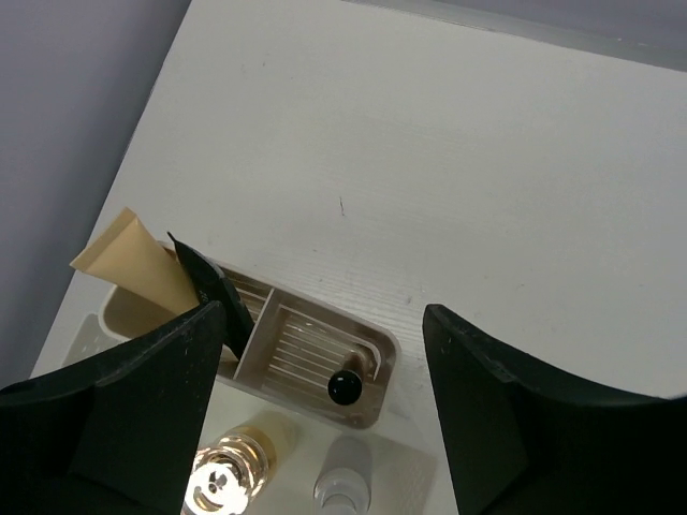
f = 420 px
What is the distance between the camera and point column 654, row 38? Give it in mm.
approx. 350 millimetres

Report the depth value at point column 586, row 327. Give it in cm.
approx. 29.9 centimetres

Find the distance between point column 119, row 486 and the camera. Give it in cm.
approx. 8.1 centimetres

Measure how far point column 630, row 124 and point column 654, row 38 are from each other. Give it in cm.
approx. 8.8 centimetres

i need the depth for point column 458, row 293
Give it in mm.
approx. 310 millimetres

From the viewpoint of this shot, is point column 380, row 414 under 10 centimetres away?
no

